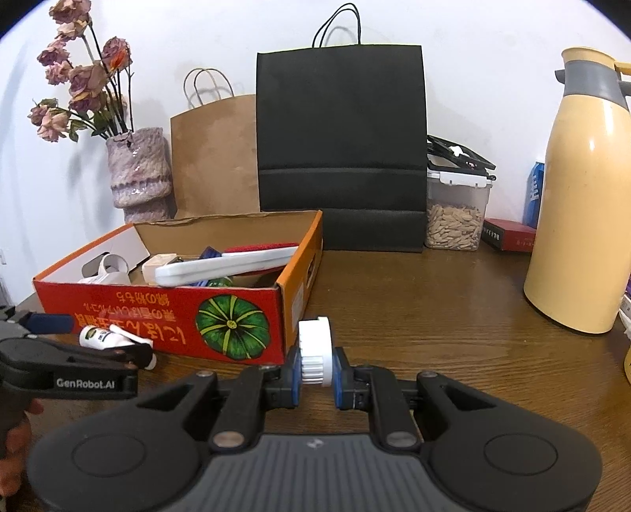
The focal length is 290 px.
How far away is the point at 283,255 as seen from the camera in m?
0.332

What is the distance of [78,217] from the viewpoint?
25.26 inches

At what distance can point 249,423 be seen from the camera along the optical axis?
0.062m

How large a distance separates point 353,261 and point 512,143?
1.324 ft

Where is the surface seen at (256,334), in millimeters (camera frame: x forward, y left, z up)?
(203, 43, -35)

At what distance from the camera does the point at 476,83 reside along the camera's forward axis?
15.08 inches

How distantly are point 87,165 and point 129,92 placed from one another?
9.99 inches

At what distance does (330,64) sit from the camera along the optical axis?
1.102 ft

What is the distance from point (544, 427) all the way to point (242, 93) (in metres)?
0.605

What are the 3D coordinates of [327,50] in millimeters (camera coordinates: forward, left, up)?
(327, -16, 344)

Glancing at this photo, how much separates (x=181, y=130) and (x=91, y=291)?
1.330 feet

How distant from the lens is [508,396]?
171 millimetres

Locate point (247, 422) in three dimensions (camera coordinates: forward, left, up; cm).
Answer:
(6.2, 1.6, -3.2)

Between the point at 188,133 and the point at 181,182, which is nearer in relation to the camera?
the point at 188,133

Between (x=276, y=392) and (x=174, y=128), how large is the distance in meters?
0.586

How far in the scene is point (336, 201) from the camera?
0.419 meters

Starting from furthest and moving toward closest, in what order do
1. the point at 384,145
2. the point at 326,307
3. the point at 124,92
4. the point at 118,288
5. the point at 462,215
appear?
the point at 124,92 → the point at 462,215 → the point at 384,145 → the point at 326,307 → the point at 118,288

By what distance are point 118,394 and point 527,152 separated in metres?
0.677

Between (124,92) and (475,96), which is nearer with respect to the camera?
(475,96)

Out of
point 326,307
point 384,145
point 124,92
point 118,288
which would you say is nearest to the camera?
point 118,288

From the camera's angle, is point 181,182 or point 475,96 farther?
point 181,182

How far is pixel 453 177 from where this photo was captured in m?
0.373

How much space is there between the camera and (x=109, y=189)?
0.588m
